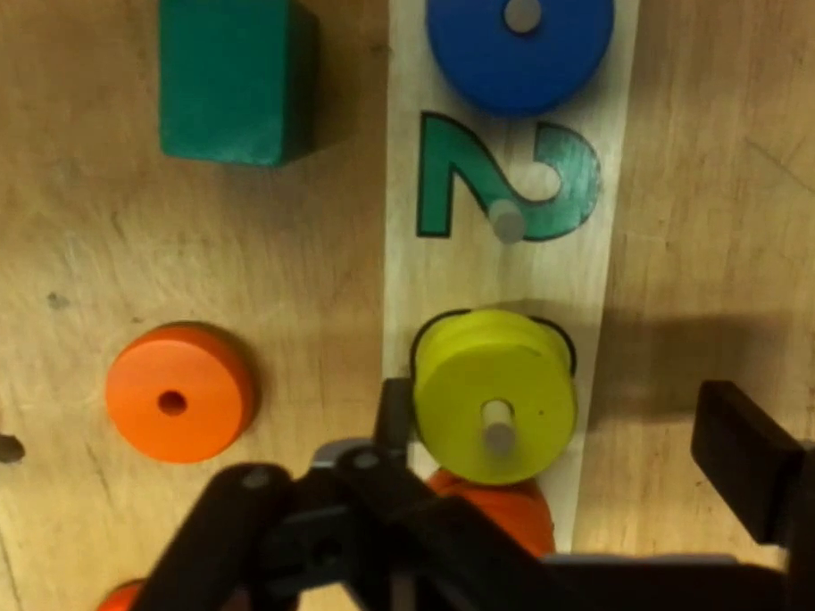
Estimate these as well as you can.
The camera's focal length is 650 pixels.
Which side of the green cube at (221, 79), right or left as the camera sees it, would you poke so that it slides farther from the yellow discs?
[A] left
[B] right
B

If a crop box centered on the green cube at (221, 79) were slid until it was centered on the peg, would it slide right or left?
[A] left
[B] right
B

